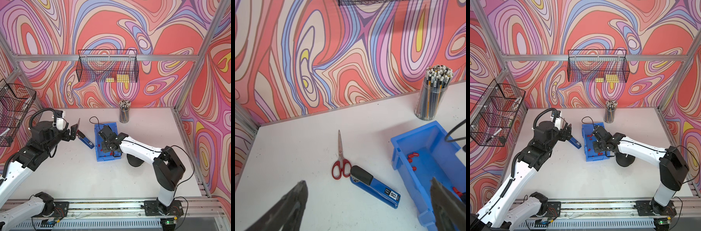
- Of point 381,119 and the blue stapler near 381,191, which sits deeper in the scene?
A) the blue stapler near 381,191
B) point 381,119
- B)
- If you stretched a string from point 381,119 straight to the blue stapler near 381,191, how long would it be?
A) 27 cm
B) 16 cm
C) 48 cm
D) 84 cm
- A)
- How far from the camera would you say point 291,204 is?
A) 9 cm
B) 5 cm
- A)
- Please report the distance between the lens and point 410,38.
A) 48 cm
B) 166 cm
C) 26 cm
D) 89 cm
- A)
